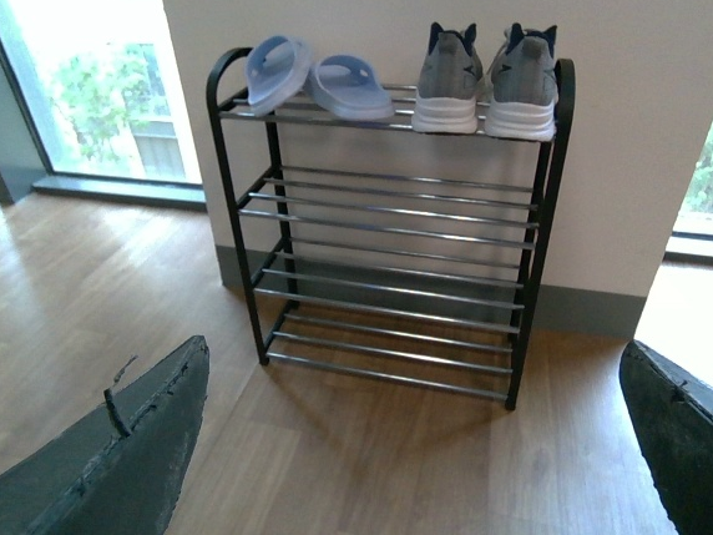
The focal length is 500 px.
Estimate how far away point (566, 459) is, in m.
0.819
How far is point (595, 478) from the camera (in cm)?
79.0
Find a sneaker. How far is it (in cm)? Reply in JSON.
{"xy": [450, 79], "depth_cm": 60.2}
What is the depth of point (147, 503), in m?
0.077
